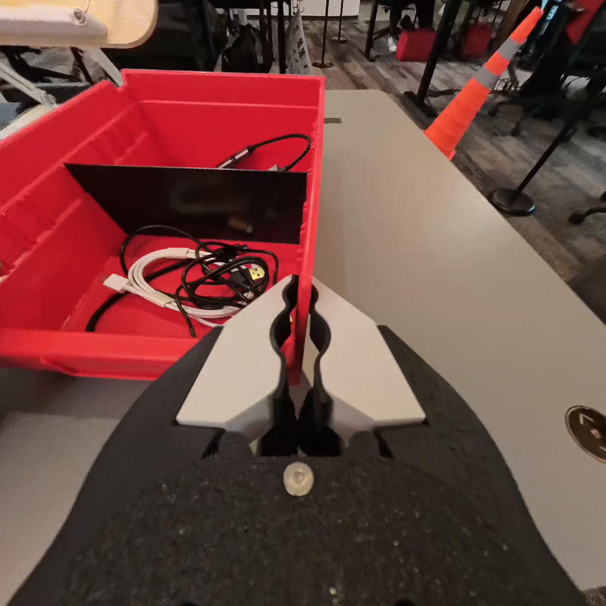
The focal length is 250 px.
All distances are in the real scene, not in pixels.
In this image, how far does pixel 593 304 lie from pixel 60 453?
149.2cm

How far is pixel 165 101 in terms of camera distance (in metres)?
0.276

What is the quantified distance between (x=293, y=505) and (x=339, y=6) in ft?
21.945

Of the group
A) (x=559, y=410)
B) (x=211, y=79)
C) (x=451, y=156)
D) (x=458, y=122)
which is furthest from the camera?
(x=451, y=156)

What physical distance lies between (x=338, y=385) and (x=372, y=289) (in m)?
0.176

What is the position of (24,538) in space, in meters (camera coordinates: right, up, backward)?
(-0.144, -0.122, -0.132)

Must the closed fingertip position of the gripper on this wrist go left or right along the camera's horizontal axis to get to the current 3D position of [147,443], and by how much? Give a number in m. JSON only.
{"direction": "left", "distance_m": 0.035}

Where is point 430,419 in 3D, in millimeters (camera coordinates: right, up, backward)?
(32, -29, -64)

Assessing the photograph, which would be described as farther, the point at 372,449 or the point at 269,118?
the point at 269,118

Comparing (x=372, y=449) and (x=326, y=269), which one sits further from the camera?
(x=326, y=269)

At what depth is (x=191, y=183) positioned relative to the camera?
20.9cm

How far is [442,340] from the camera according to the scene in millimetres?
206

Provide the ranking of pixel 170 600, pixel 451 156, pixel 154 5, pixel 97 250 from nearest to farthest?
pixel 170 600
pixel 97 250
pixel 154 5
pixel 451 156

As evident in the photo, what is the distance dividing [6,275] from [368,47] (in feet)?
15.526

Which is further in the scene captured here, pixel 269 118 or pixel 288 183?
pixel 269 118

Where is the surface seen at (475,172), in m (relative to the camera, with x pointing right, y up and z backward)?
(1.150, 0.870, -1.691)

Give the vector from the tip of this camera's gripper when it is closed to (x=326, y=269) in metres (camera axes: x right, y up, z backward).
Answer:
(0.024, 0.018, -0.098)

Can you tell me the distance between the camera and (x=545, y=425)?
170 mm

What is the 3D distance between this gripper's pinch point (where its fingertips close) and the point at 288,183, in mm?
95

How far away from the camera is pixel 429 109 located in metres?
2.224

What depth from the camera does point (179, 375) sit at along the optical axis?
7.6 cm

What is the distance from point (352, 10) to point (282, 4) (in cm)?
468.7

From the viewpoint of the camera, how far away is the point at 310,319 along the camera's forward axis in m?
0.198

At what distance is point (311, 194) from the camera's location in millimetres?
142

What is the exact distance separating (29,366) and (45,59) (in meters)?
4.350

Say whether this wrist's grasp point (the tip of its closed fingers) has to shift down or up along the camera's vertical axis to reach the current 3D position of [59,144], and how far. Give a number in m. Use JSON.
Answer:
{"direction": "up", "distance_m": 0.110}

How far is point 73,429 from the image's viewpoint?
0.162m
